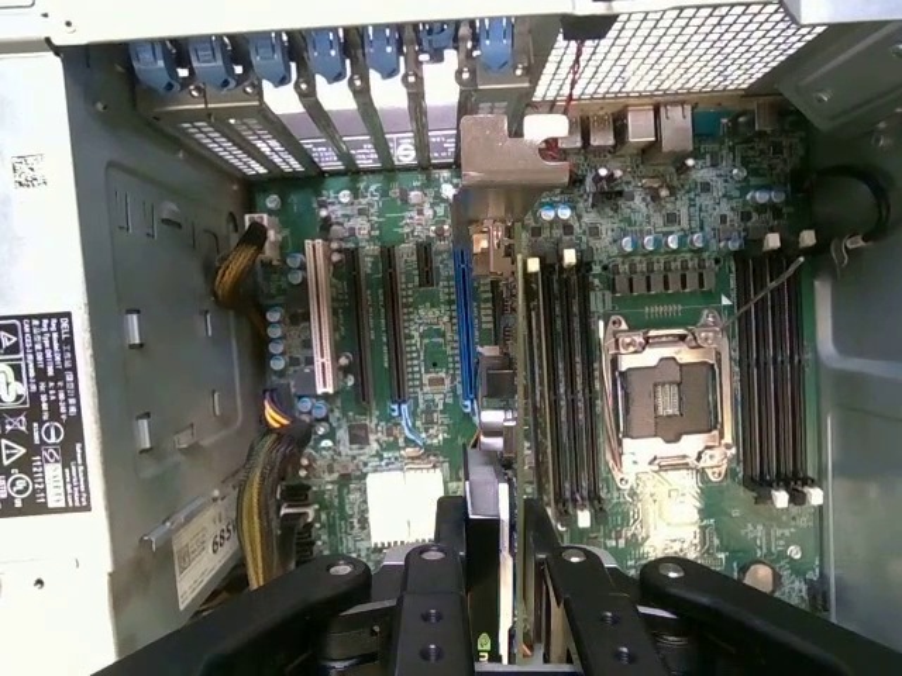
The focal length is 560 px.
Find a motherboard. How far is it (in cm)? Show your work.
Position in the image: (643, 266)
Opposite edges: (266, 379), (811, 357)
Size in pixels = √((811 − 266)² + (379 − 357)²) = 545 px
True size ≈ 31.9 cm
Depth = focal length × true size ÷ size in pixels = 560 × 31.9 ÷ 545 = 32.8 cm
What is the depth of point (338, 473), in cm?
32.6
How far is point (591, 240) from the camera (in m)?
0.319
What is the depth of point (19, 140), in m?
0.170
